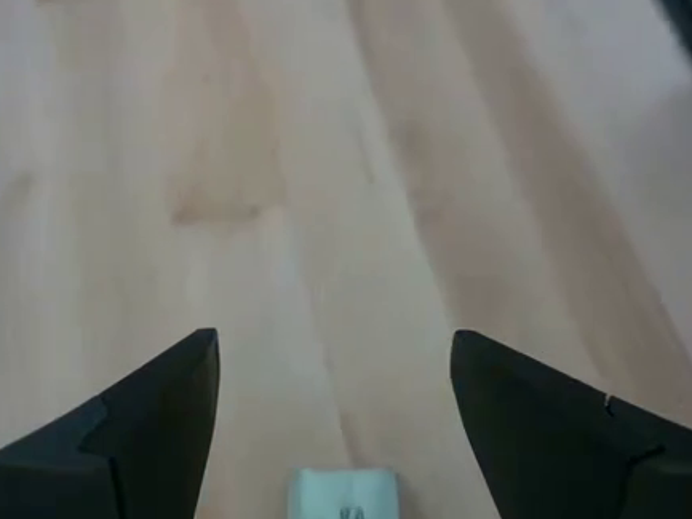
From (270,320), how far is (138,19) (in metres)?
0.188

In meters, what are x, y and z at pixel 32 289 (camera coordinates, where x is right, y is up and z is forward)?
(-0.136, -0.013, 0.211)

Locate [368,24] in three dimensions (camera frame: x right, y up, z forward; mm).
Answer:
(12, 131, 292)

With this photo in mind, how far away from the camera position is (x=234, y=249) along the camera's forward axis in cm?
23.0

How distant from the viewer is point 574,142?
0.275 meters

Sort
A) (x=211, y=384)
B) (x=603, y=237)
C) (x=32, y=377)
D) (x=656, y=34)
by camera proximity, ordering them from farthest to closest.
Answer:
(x=656, y=34) > (x=603, y=237) > (x=32, y=377) > (x=211, y=384)

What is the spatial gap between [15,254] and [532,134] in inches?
10.09

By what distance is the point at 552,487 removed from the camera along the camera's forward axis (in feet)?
0.250

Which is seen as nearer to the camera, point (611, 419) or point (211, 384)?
point (611, 419)

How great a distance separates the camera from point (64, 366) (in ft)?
0.662

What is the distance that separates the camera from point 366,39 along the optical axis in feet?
0.945

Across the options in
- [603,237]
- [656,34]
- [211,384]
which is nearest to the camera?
[211,384]

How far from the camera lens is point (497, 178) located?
10.35 inches

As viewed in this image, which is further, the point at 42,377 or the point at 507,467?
the point at 42,377

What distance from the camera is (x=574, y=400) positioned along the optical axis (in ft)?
0.255

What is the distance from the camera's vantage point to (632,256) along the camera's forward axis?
0.829 feet

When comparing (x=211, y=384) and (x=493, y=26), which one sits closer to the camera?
(x=211, y=384)

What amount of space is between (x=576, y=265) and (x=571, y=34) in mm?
138

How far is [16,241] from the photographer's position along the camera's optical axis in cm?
21.7

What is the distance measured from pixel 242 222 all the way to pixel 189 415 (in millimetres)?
162

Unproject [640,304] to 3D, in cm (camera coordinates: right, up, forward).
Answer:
(13.0, -2.0, 24.5)

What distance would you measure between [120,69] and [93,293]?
12.5 centimetres
